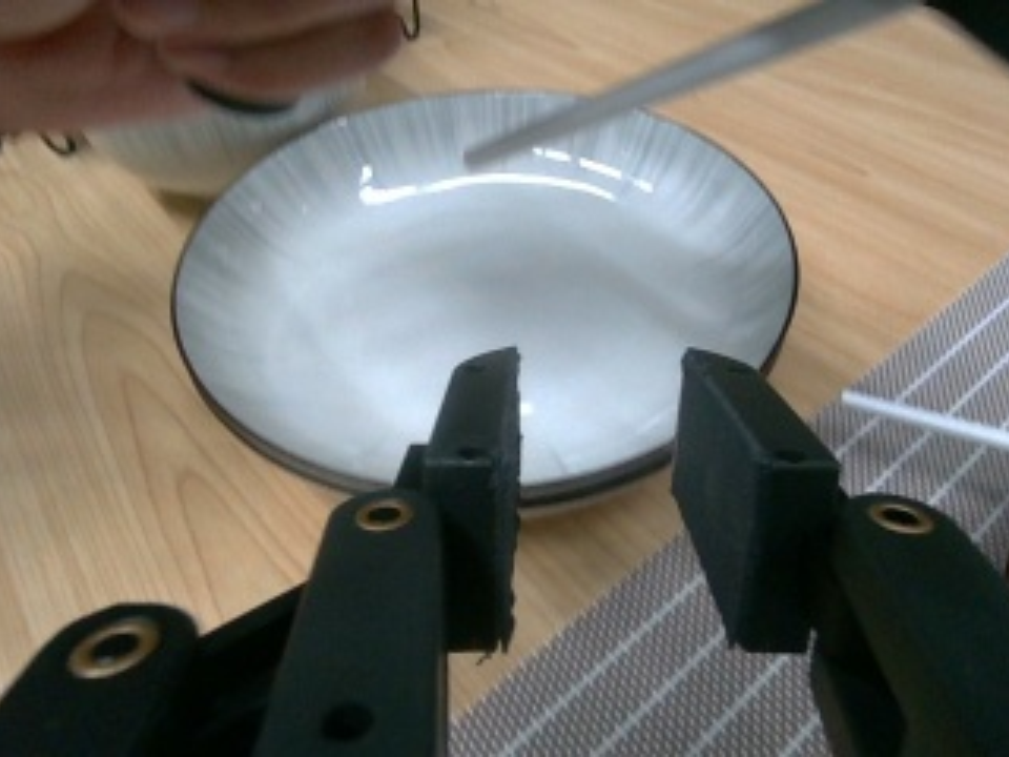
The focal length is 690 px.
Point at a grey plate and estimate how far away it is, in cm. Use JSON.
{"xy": [338, 316], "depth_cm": 22.3}
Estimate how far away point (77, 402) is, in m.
0.214
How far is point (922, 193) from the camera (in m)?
0.280
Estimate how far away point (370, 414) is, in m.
0.197
